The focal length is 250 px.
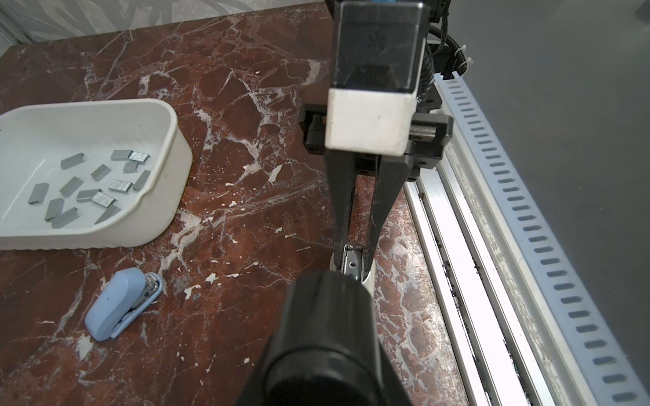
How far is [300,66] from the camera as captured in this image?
1.353 ft

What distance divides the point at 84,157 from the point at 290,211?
309mm

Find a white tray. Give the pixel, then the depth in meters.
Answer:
(172, 134), 0.266 meters

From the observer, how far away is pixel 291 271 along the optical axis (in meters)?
0.254

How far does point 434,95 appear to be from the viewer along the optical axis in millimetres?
348

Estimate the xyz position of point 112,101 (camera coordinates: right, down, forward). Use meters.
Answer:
(-0.258, -0.114, 0.297)

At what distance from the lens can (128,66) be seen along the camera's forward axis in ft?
1.475

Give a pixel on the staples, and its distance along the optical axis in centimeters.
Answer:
[70,187], 31.5 centimeters

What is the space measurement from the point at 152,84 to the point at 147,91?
1.7cm

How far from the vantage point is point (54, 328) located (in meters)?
0.245

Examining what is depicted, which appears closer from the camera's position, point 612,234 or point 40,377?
point 40,377

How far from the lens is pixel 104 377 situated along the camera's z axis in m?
0.222

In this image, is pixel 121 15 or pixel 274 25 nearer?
pixel 274 25

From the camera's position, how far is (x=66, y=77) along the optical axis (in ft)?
1.464

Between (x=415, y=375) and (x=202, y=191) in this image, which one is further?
(x=202, y=191)

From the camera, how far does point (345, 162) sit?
16.1 cm

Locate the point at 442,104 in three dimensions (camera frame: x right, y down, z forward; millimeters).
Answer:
(164, -129, 345)

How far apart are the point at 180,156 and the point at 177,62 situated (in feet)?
0.851

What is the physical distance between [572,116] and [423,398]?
368mm
